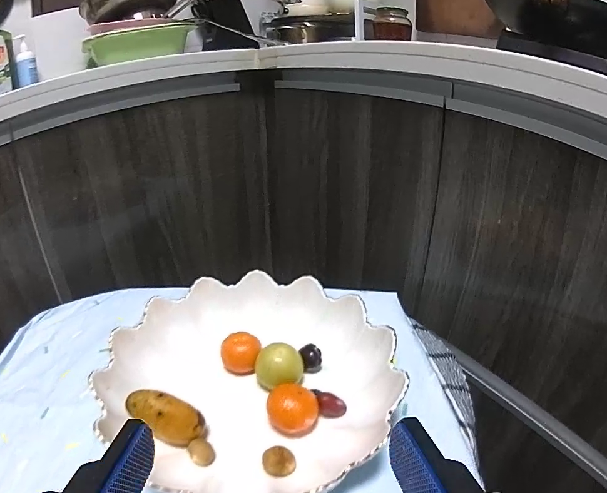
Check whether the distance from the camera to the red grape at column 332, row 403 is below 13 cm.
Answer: Nope.
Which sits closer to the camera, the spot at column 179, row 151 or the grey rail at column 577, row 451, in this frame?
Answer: the grey rail at column 577, row 451
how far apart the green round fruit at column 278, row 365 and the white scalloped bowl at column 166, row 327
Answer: About 13.8 cm apart.
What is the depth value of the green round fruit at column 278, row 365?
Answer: 35.1 cm or so.
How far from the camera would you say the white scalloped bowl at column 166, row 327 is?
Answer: The white scalloped bowl at column 166, row 327 sits about 39.7 cm away.
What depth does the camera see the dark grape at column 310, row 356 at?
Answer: The depth is 38.3 cm.
